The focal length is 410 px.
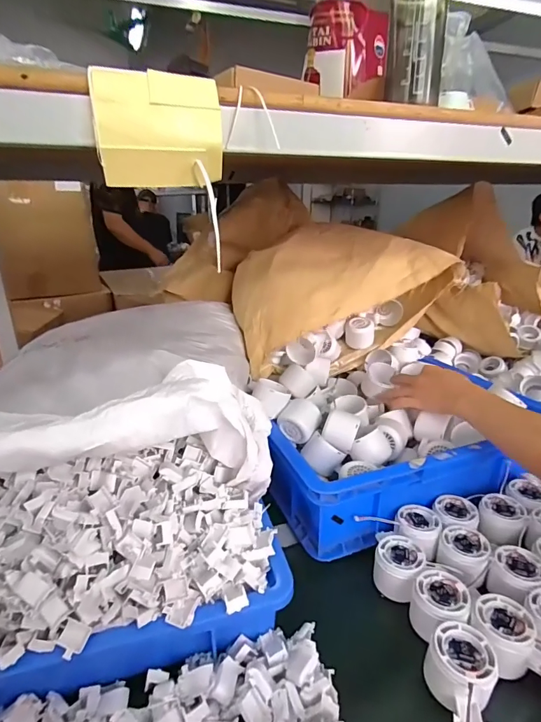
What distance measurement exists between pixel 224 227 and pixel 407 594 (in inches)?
33.44

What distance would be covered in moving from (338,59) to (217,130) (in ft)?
2.039

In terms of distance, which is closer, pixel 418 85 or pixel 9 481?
pixel 9 481

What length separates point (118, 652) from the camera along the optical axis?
1.304 ft

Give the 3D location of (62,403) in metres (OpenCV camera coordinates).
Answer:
(-0.245, 0.050, 0.481)

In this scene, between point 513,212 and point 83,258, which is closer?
point 83,258

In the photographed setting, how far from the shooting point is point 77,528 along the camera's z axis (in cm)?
38.6

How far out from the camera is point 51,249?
4.952 ft

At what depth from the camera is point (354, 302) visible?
74.8 centimetres

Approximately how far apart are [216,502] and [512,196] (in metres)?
2.434

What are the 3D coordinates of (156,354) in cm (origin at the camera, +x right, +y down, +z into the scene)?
(-15.1, -0.8, 54.3)

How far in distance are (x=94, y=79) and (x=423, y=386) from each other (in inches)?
22.52

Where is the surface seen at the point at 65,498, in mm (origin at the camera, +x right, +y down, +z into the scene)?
(-204, 137, 408)

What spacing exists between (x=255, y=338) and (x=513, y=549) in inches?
19.58

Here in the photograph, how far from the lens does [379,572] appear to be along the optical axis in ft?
1.627

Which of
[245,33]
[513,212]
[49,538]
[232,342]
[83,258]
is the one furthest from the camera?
[513,212]

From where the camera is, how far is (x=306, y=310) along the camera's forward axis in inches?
29.13

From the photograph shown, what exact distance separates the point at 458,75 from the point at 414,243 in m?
0.406

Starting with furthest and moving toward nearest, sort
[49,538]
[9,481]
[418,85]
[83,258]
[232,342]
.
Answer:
[83,258] → [232,342] → [418,85] → [9,481] → [49,538]

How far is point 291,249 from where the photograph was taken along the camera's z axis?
81.1cm

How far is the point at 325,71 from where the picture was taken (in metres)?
0.835

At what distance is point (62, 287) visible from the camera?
1.569 metres

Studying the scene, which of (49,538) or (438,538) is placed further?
(438,538)
